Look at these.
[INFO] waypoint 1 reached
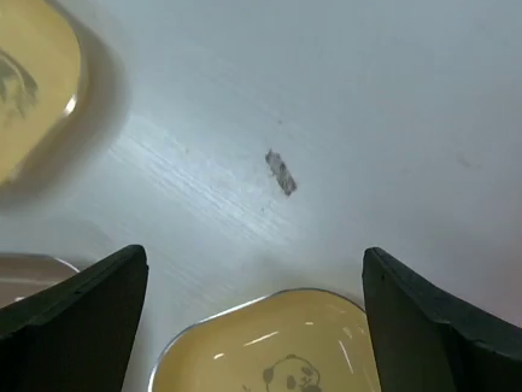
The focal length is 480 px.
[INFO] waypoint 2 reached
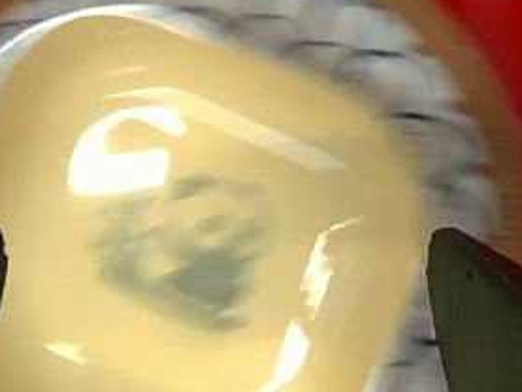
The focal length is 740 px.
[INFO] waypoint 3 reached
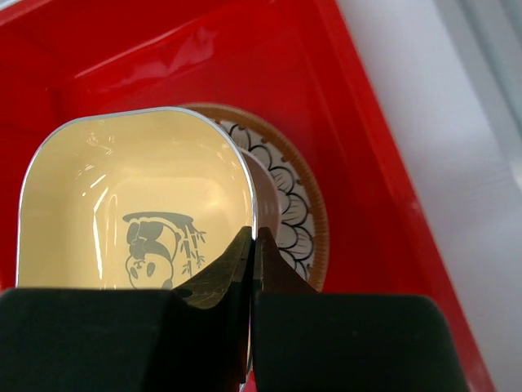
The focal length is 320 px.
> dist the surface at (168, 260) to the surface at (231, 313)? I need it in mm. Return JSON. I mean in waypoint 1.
{"value_mm": 60}
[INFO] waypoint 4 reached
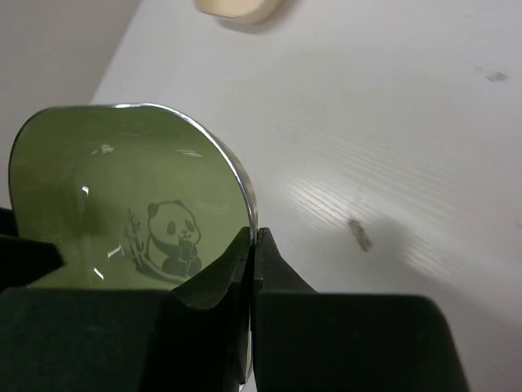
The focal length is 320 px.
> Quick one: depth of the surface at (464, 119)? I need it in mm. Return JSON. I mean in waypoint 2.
{"value_mm": 230}
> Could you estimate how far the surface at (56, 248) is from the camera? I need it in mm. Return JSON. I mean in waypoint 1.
{"value_mm": 326}
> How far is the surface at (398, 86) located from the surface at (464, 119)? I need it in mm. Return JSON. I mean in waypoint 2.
{"value_mm": 23}
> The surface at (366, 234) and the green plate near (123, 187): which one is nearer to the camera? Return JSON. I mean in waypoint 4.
{"value": "green plate near (123, 187)"}
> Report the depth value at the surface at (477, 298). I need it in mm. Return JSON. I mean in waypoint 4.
{"value_mm": 228}
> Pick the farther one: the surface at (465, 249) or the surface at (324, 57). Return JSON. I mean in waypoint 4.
{"value": "surface at (324, 57)"}
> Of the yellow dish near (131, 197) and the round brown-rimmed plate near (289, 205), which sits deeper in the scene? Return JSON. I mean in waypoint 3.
{"value": "round brown-rimmed plate"}
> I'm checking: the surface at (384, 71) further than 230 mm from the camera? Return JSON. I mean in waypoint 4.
{"value": true}
